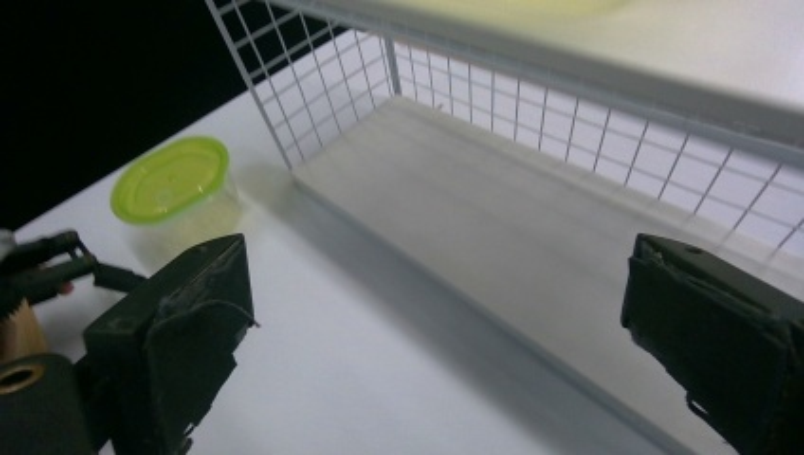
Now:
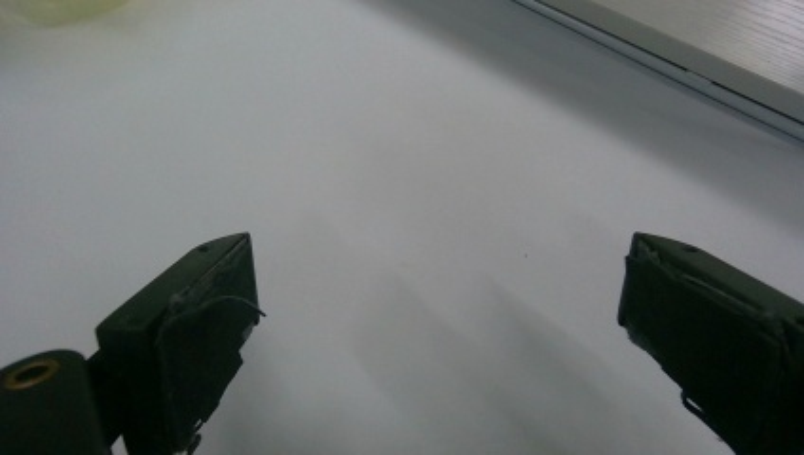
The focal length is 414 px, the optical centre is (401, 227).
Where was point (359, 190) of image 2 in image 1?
out of view
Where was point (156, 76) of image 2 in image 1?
[256, 397]
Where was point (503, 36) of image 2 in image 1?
[492, 363]
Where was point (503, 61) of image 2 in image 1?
[492, 388]
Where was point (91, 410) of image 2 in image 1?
on the gripper
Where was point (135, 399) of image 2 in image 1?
on the gripper
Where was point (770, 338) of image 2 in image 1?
on the gripper
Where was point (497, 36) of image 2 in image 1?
[488, 363]
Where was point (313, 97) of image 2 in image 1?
[360, 422]
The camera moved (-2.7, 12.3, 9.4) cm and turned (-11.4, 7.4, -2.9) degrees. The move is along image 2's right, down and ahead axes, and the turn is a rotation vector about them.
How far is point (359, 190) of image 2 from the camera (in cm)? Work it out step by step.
Match in image 1: out of view, so can't triangulate
Depth ≈ 15.4 cm
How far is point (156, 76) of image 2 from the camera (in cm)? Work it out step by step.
Match in image 1: (256, 397)
Lens distortion: small
Corrected for the turn = (256, 397) rotated by (11.4, -7.4, 2.9) degrees = (197, 305)
Disparity in y = 305 − 76 = 229 px
Pixels from centre = 305 − 227 = 78 px
Depth = (focal length × move down − pixels from centre × move ahead) / disparity = (414 × 12.3 − 78 × 9.4) / 229 = (5092.2 − 733.2) / 229 = 4359 / 229 = 19.0 cm
